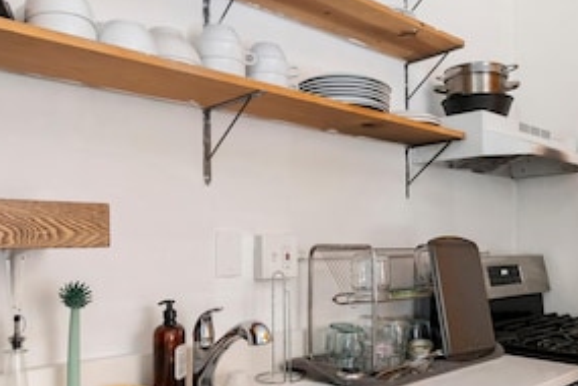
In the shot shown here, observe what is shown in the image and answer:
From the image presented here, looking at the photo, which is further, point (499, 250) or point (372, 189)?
point (499, 250)

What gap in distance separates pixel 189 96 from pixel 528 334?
145cm

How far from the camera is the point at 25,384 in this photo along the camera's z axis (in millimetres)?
1261

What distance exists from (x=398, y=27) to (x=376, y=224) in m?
0.68

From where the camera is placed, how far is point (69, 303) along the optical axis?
1.28 meters

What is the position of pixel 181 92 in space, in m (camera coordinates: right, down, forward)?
(-0.26, -0.24, 1.51)

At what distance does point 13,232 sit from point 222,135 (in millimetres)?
680

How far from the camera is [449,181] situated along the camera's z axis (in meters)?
2.37

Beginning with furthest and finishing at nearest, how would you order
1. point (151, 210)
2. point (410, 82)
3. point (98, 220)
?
1. point (410, 82)
2. point (151, 210)
3. point (98, 220)

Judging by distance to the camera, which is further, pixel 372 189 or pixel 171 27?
pixel 372 189

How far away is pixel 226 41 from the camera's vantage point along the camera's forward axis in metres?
1.48

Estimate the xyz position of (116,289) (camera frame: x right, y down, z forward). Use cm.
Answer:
(-41, 24, 147)

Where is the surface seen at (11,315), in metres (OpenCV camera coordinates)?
(-0.59, 0.27, 1.33)

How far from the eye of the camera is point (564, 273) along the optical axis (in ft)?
8.06

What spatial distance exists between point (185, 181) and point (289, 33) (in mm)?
613

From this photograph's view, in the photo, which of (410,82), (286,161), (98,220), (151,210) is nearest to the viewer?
(98,220)

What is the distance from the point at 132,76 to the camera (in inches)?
53.9

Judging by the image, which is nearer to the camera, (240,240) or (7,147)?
(7,147)

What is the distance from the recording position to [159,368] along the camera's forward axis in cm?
142

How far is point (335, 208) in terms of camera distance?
1.95 meters

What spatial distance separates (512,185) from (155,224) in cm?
182

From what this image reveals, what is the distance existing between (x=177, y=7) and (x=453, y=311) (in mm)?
1225

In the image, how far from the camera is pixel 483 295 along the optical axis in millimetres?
1915
